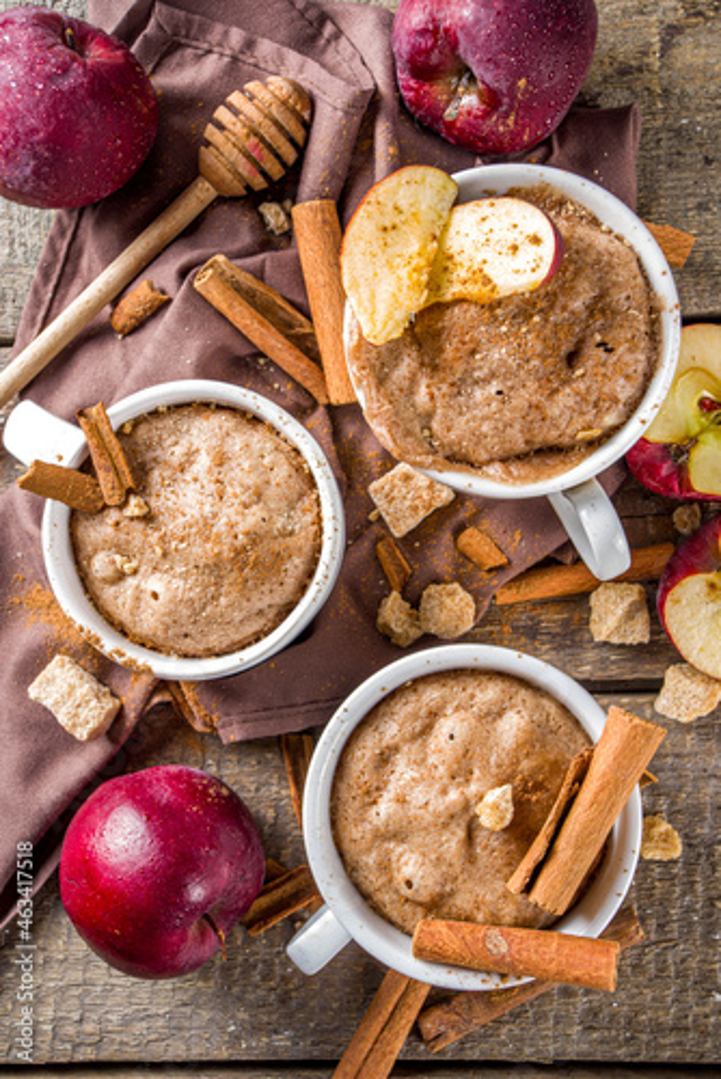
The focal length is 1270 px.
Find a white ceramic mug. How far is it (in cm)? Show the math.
Position in the image: (579, 480)
Edge pixels: (579, 178), (601, 579)
Size in the image = √((601 − 579)² + (579 − 178)²) = 402 px
True size ≈ 11.4 cm
Depth = focal length × true size ÷ size in the image = 1270 × 11.4 ÷ 402 = 36.0 cm
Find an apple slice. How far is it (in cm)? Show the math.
Position in the image: (393, 249)
Edge pixels: (365, 337), (422, 165)
Size in the image = √((422 − 365)² + (337 − 165)²) = 181 px
True size ≈ 4.9 cm
Depth = focal length × true size ÷ size in the image = 1270 × 4.9 ÷ 181 = 34.4 cm
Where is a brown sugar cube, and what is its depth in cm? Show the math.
Position in the image: (74, 698)
Edge pixels: (42, 672), (109, 726)
Size in the image = √((109 − 42)² + (726 − 672)²) = 86 px
True size ≈ 2.7 cm
Depth = focal length × true size ÷ size in the image = 1270 × 2.7 ÷ 86 = 39.9 cm
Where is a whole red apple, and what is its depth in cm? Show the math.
Position in the image: (160, 870)
Edge pixels: (109, 961), (210, 775)
Size in the image = √((210 − 109)² + (961 − 775)²) = 212 px
True size ≈ 6.1 cm
Depth = focal length × true size ÷ size in the image = 1270 × 6.1 ÷ 212 = 36.5 cm
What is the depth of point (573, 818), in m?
0.346
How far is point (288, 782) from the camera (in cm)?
40.8
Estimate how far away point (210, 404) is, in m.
0.376
